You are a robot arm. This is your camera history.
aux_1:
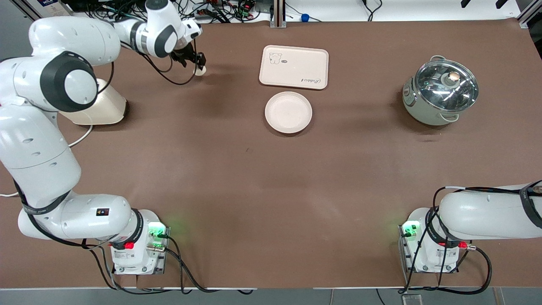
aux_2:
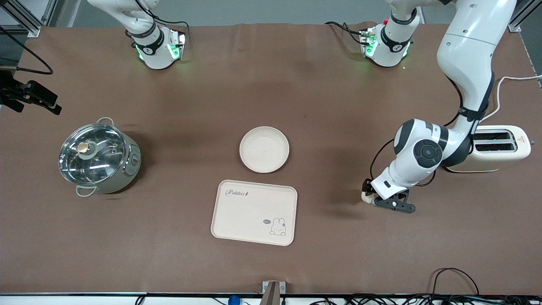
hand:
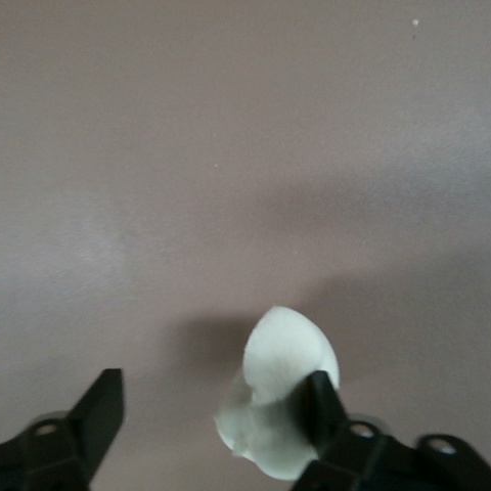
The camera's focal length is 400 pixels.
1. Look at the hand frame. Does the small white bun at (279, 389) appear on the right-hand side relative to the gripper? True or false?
True.
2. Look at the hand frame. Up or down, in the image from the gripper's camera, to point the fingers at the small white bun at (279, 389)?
Up.
